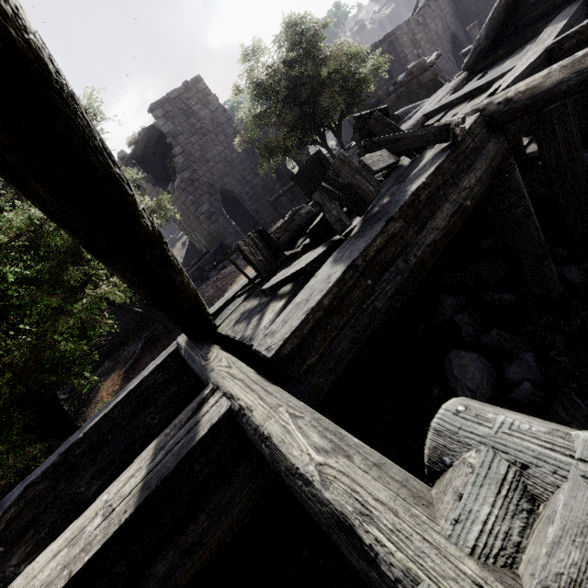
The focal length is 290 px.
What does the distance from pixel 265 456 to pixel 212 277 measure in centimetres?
1602

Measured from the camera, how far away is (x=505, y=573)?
2.55ft

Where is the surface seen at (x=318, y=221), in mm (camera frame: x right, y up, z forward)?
(331, 981, 3998)

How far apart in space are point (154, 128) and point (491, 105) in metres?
19.2

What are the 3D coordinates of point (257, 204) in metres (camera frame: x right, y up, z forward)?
(-2.49, 6.15, 20.19)

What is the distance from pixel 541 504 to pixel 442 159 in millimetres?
3536

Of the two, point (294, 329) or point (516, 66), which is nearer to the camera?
point (294, 329)

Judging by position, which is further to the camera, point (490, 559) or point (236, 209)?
point (236, 209)

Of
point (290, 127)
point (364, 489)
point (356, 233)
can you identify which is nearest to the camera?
point (364, 489)

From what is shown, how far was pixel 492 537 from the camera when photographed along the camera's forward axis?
0.84 meters

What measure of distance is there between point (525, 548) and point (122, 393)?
4663 mm

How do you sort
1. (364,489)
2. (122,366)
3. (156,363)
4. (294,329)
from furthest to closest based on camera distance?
(122,366)
(156,363)
(294,329)
(364,489)

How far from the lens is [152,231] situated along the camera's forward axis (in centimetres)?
193

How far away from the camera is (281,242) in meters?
4.36

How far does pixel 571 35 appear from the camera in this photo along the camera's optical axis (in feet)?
14.4

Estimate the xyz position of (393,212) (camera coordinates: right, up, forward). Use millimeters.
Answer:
(1046, 853, 3084)

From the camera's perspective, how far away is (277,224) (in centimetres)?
1733

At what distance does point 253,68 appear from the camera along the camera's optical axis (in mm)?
12828

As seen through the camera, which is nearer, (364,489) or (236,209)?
(364,489)

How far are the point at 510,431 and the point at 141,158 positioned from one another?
2577cm

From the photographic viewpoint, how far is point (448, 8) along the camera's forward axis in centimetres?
2317

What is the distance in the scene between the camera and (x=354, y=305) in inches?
113

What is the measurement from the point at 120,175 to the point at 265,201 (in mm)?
19887
